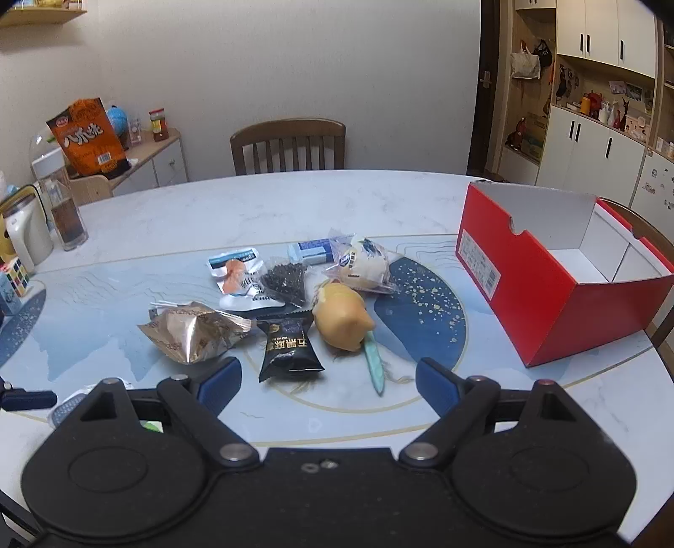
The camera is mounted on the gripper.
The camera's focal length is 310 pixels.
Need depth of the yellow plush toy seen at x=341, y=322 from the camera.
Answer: 0.255 m
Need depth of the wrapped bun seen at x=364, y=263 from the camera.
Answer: 0.321 m
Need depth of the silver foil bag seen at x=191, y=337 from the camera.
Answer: 0.234 m
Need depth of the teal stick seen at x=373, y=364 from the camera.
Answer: 0.260 m
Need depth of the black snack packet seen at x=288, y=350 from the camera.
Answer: 0.249 m
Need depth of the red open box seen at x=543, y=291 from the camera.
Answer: 0.232 m
